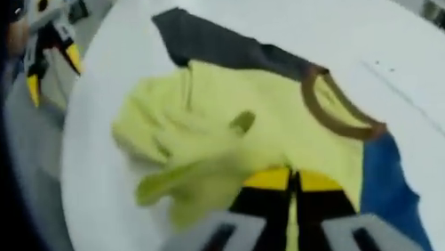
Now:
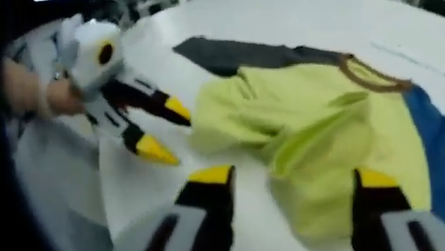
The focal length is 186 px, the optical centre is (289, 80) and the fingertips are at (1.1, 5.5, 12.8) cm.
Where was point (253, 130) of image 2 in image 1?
[152, 142]
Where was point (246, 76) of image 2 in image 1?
[192, 72]
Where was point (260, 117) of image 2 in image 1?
[163, 130]
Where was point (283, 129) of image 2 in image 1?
[173, 155]
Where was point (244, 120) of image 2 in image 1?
[151, 126]
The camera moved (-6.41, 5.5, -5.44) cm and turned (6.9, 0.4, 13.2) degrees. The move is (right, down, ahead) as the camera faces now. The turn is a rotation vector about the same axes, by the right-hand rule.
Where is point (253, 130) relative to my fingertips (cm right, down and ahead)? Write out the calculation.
In image 1: (152, 142)
Lens distortion: too large to triangulate
Depth by eye ≈ 18.6 cm
Right of the camera ≈ -3.8 cm
Down from the camera ≈ 5.2 cm
From the fingertips = (right, down, depth) - fingertips = (-3.8, 5.2, 18.6) - (1.1, 5.5, 12.8) = (-4.9, -0.3, 5.8) cm
Between the fingers? no
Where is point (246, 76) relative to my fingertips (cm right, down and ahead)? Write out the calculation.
In image 1: (192, 72)
Lens distortion: too large to triangulate
Depth by eye ≈ 28.7 cm
Right of the camera ≈ -6.8 cm
Down from the camera ≈ -0.5 cm
From the fingertips = (right, down, depth) - fingertips = (-6.8, -0.5, 28.7) - (1.1, 5.5, 12.8) = (-7.9, -6.0, 15.9) cm
Between the fingers? no
